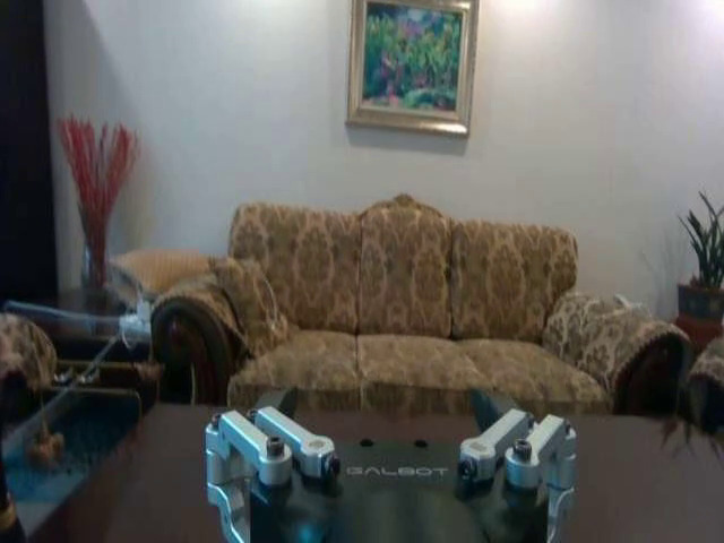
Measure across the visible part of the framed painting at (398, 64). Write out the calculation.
Actual size ≈ 76.8 cm
Edge pixels: (349, 61), (473, 69)
Size in pixels = √((473 − 349)² + (69 − 61)²) = 124 px
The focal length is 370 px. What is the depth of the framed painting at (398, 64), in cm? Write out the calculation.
Distance from the camera = focal length × actual size ÷ size in pixels = 370 × 76.8 ÷ 124 = 229.2 cm
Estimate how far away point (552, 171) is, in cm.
237.4
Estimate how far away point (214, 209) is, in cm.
228.5
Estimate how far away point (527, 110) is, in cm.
233.2
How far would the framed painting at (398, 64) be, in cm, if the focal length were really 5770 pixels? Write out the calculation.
Distance from the camera = focal length × actual size ÷ size in pixels = 5770 × 76.8 ÷ 124 = 3573.7 cm
